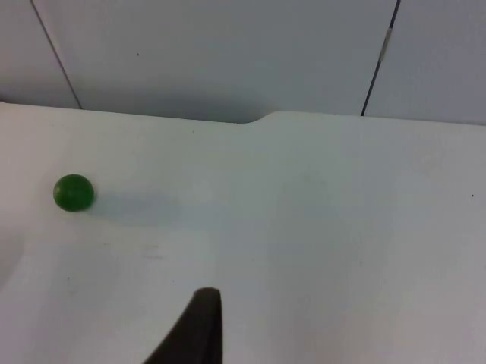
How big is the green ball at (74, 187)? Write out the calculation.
Real size ≈ 4.2 cm
Endpoints: (74, 174), (74, 211)
Size in pixels = 211 − 174 = 37 px
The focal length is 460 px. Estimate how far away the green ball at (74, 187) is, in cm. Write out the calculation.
Distance from the camera = focal length × real size / size in pixels = 460 × 4.2 / 37 = 52.2 cm
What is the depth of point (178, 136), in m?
0.614
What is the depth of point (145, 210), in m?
0.554
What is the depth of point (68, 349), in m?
0.467
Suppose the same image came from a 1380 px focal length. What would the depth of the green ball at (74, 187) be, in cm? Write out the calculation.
Distance from the camera = focal length × real size / size in pixels = 1380 × 4.2 / 37 = 156.6 cm
